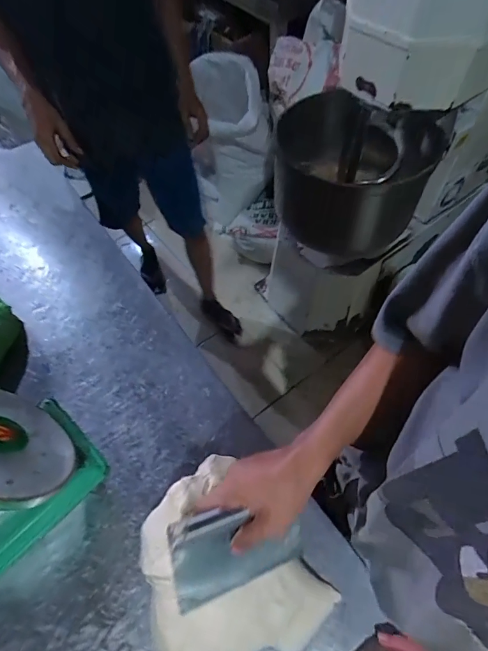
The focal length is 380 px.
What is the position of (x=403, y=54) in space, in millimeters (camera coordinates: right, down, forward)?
(352, -599, 829)

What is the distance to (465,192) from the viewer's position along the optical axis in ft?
4.458

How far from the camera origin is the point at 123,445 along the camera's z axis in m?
0.580

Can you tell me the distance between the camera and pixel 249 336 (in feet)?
5.468

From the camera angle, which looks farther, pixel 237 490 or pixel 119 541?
pixel 119 541

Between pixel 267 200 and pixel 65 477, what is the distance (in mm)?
1547

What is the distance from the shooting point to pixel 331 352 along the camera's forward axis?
154.8 centimetres

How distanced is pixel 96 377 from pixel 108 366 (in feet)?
0.087

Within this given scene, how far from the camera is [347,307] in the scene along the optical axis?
140.2 centimetres

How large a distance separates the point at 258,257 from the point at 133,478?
1.361 m

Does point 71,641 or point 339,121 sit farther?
point 339,121

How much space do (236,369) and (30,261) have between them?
0.897 m

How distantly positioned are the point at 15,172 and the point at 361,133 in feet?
3.186

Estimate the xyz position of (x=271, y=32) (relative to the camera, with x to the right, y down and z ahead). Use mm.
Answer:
(109, -1170, 1501)

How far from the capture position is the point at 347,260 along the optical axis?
1.265m

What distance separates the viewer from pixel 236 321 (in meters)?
1.645

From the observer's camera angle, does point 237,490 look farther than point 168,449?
No

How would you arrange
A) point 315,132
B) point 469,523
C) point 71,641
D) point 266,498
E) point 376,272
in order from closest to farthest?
1. point 469,523
2. point 266,498
3. point 71,641
4. point 315,132
5. point 376,272

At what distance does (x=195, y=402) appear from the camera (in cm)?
61.5

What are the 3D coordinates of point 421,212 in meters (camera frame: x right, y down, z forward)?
(0.616, -0.390, 1.298)

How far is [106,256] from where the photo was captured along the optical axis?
79.2 centimetres

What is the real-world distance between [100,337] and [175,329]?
0.138m

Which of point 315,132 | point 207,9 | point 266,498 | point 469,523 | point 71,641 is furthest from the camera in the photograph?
point 207,9
